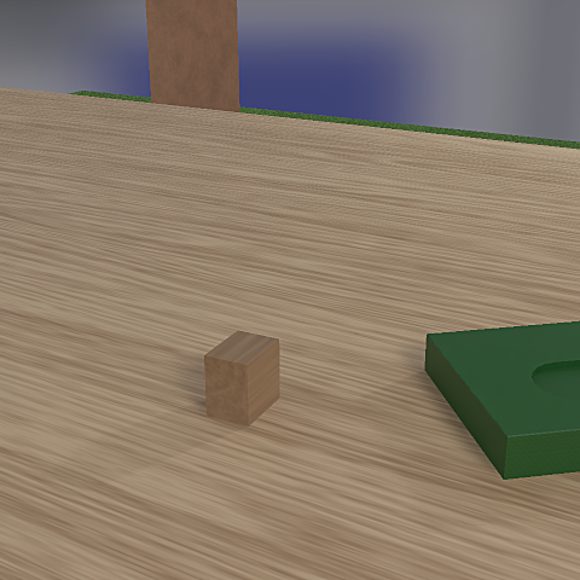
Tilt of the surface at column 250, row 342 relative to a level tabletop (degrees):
0 deg
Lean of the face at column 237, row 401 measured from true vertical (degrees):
0 deg
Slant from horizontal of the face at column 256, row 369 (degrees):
90 deg
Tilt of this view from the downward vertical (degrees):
68 deg
